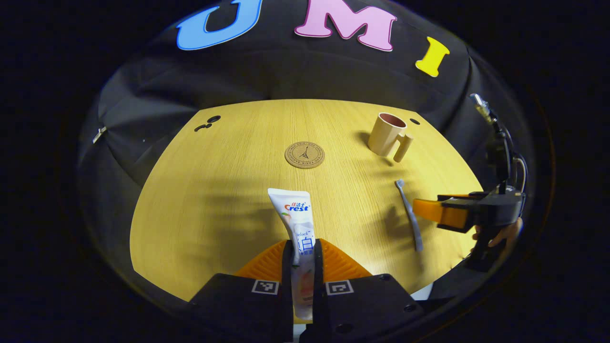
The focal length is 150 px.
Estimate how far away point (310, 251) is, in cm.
12.1
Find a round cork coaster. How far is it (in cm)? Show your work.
Location: (303, 154)
Opposite edges: (285, 155), (324, 155)
Apparent span = 324 - 285 = 39 px
Actual span ≈ 9.1 cm
Distance from the camera = focal length · actual span / apparent span = 150 · 9.1 / 39 = 35.0 cm
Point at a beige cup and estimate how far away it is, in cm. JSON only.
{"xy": [391, 126], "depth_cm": 28.8}
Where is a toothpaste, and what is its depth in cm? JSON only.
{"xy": [291, 201], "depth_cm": 13.2}
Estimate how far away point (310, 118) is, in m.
0.467
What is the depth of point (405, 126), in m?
0.290
